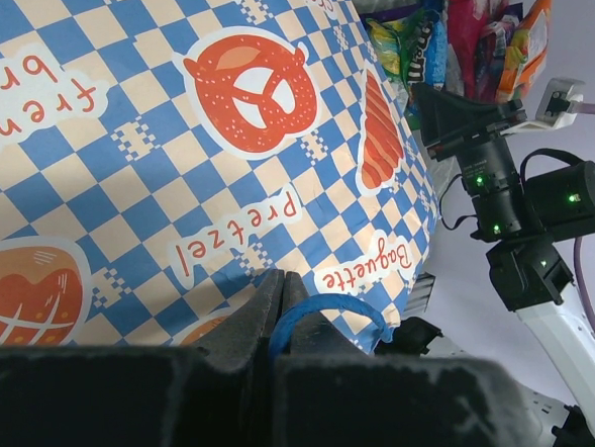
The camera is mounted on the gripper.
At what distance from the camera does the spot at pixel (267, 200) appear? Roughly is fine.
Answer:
7 inches
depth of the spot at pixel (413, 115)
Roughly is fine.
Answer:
21 inches
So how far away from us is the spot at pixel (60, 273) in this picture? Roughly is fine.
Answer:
5 inches
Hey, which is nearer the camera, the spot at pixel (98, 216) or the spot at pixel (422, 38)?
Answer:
the spot at pixel (98, 216)
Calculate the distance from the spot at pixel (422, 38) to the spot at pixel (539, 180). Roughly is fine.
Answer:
8 inches
